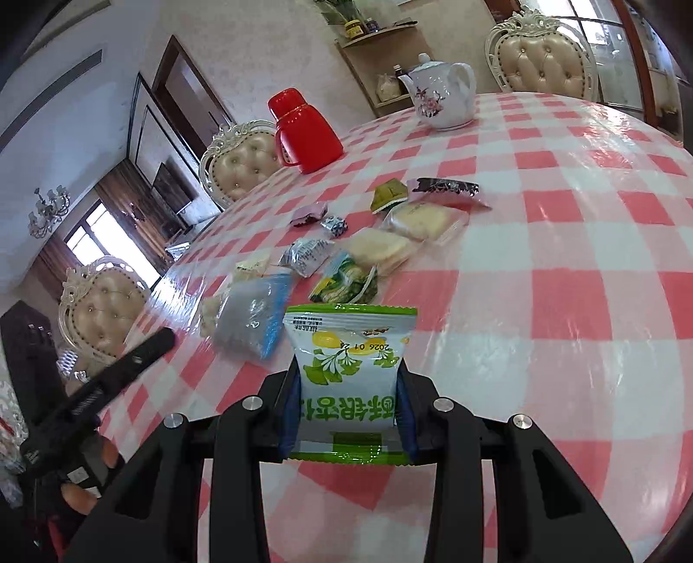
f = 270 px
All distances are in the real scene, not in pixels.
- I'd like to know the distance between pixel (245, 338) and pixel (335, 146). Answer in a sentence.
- The distance of pixel (245, 338) from pixel (335, 146) is about 564 mm.
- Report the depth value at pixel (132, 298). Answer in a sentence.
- The distance from the camera to pixel (132, 298) is 981 mm.
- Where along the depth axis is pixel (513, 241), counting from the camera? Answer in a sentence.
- The distance from the camera to pixel (513, 241) is 179 mm.
